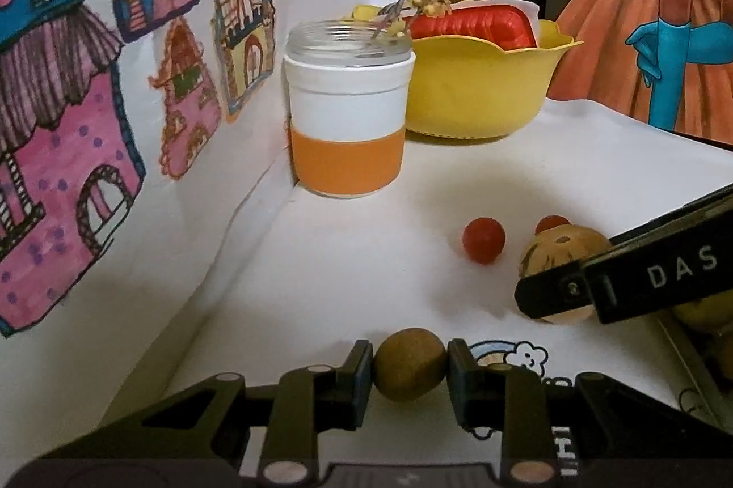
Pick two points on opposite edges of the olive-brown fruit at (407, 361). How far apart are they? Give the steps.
True size ≈ 2.5 cm
Edges: (392, 334), (425, 393)
Size in the image = √((425 − 392)² + (393 − 334)²) = 68 px
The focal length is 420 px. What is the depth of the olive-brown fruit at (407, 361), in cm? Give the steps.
Distance from the camera = focal length × true size ÷ size in the image = 420 × 2.5 ÷ 68 = 15.4 cm
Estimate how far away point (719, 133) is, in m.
0.684
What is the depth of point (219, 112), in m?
0.167
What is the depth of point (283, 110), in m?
0.255
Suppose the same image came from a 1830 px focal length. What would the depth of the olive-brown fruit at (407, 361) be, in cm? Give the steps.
Distance from the camera = focal length × true size ÷ size in the image = 1830 × 2.5 ÷ 68 = 67.3 cm
